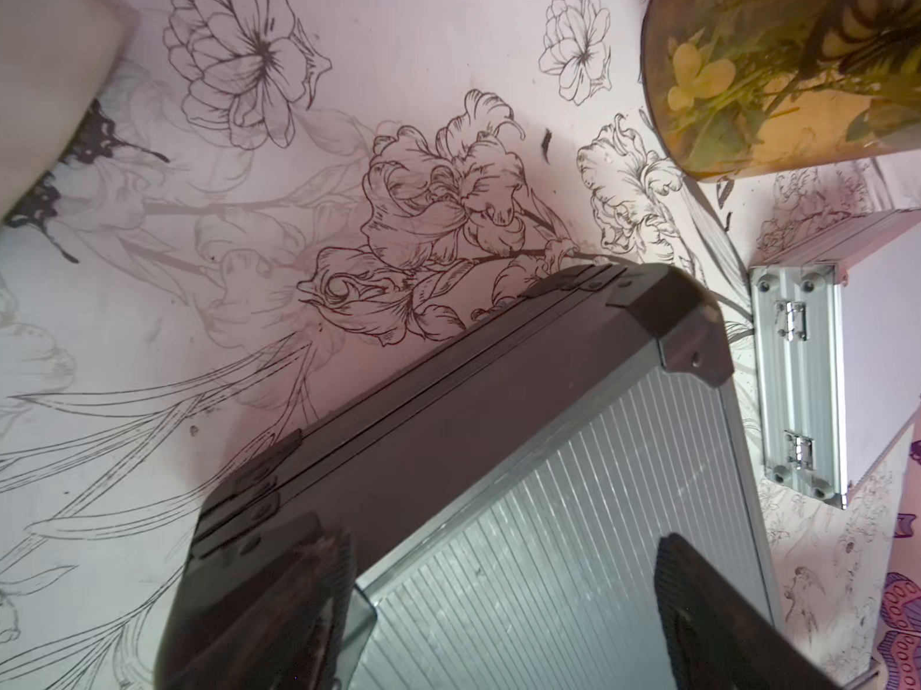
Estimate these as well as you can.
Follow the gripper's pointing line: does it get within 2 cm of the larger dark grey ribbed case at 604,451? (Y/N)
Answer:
N.
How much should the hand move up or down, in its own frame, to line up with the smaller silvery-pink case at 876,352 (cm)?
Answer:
Down: 8.6 cm.
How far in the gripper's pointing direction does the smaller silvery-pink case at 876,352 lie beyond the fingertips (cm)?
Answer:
24.3 cm.
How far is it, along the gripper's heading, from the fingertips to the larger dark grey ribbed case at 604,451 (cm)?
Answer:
4.3 cm.
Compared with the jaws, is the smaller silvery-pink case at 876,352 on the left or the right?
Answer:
Right.
